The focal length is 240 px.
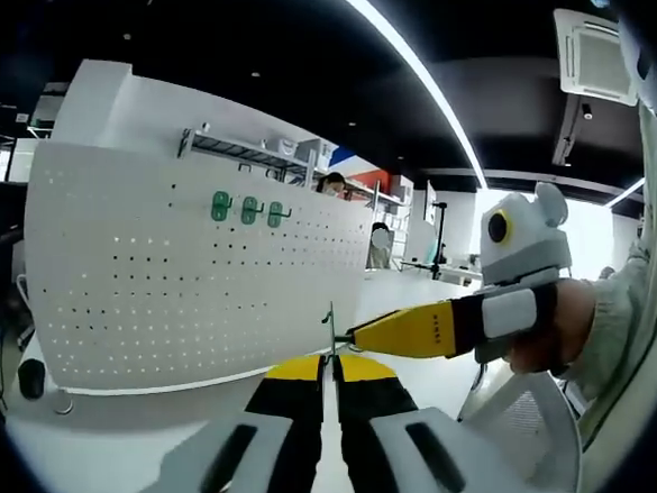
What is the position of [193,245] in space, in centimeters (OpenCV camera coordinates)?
(-19.3, -0.1, 30.2)

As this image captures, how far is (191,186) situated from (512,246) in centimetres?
36.5

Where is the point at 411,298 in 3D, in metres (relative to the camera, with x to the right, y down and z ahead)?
(0.455, 0.283, 1.226)

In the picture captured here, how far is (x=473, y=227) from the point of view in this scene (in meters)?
4.754

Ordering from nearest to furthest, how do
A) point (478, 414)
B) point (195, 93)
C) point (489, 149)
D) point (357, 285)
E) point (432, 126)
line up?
point (478, 414), point (357, 285), point (195, 93), point (432, 126), point (489, 149)

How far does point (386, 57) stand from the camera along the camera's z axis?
175.9 centimetres

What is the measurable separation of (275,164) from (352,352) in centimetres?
291.3

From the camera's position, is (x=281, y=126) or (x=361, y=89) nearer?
(x=361, y=89)

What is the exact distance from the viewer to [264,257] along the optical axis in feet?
1.295

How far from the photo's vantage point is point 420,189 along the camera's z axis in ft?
17.894

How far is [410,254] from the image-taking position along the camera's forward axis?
5.254 meters

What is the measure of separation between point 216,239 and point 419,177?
5.700 m

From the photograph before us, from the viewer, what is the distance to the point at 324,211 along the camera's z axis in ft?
1.567

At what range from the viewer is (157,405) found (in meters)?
0.234

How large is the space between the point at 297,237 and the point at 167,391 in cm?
37.4

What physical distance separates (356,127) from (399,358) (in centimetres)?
353.8

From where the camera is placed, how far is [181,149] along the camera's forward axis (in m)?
2.085

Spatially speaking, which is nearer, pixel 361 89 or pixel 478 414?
pixel 478 414

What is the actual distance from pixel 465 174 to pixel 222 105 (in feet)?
16.447

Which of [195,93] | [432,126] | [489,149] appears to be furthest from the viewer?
[489,149]

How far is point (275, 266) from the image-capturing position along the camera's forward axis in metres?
0.414

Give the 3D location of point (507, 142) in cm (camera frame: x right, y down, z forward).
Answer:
(289.5, -167.2, 275.5)

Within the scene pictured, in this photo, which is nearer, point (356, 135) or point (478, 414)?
point (478, 414)
